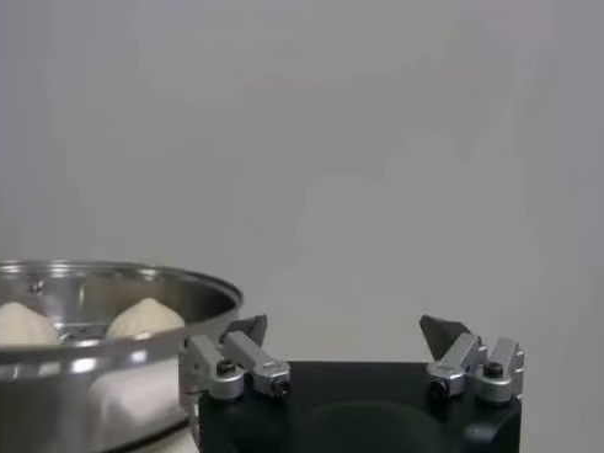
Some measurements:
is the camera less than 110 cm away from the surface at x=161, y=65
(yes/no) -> Yes.
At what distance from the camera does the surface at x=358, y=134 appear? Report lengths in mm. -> About 564 mm from the camera.
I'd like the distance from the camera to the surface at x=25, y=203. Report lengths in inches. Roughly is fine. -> I'd say 35 in.
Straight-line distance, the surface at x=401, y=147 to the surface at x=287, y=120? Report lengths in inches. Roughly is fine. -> It's about 7 in.
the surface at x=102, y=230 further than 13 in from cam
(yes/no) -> Yes.
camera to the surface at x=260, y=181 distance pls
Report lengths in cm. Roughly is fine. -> It's roughly 63 cm from the lens.
